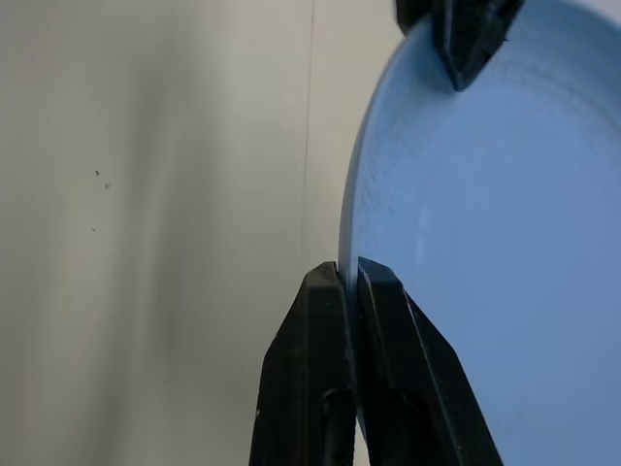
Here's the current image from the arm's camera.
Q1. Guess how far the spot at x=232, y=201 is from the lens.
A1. I'd say 25.2 cm.

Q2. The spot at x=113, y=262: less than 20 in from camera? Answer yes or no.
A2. yes

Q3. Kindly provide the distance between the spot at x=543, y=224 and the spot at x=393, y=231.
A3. roughly 6.9 cm

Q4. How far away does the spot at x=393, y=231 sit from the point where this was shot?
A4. About 11.2 cm.

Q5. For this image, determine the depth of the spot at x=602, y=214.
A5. The depth is 15.4 cm.

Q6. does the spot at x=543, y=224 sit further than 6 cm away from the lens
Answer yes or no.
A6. yes

